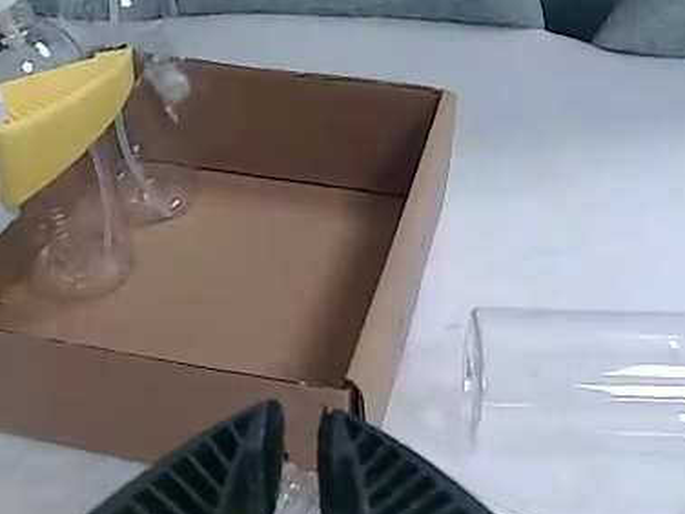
depth excess of the point at (680, 77) over the point at (684, 170) (m) = 0.07
the point at (20, 449) camera range (m) = 0.27
the point at (155, 265) z distance from camera (m) = 0.35
the point at (294, 201) z distance from camera (m) = 0.38
